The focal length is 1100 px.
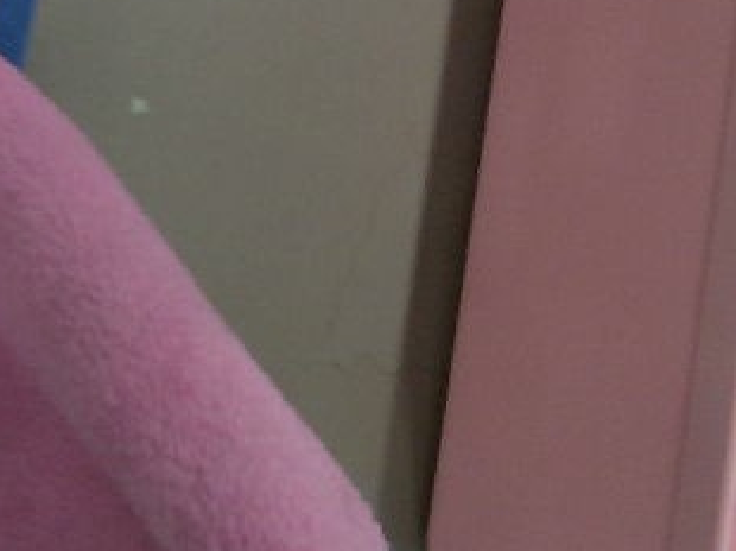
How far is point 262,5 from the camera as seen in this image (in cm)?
29.3

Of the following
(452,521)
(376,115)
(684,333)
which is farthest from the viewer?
(452,521)

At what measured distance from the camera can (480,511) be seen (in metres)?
0.34

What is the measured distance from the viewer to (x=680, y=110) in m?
0.30

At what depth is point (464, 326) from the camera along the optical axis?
353 millimetres

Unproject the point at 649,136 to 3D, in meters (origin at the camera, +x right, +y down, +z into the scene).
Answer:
(0.076, -0.038, 0.308)

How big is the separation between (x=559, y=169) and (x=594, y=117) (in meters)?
0.02

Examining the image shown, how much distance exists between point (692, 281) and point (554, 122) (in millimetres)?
68

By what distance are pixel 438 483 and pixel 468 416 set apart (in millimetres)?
25

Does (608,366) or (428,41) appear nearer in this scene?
(608,366)

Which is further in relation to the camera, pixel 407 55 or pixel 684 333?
pixel 407 55

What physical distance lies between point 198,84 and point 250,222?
0.04 metres

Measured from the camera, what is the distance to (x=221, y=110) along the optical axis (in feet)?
0.94

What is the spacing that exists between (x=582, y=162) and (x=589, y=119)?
0.041 ft

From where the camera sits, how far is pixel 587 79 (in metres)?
0.33

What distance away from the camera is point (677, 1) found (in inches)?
12.00

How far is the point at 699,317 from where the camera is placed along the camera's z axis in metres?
0.29

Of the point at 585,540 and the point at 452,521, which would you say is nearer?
the point at 585,540

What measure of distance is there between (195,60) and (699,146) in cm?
13.3

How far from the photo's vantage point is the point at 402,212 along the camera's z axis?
1.104 feet

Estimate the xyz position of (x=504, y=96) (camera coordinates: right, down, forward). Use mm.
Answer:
(43, -57, 351)

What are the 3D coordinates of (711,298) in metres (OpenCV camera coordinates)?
(0.086, 0.005, 0.289)

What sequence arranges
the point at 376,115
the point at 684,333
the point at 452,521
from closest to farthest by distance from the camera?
the point at 684,333, the point at 376,115, the point at 452,521
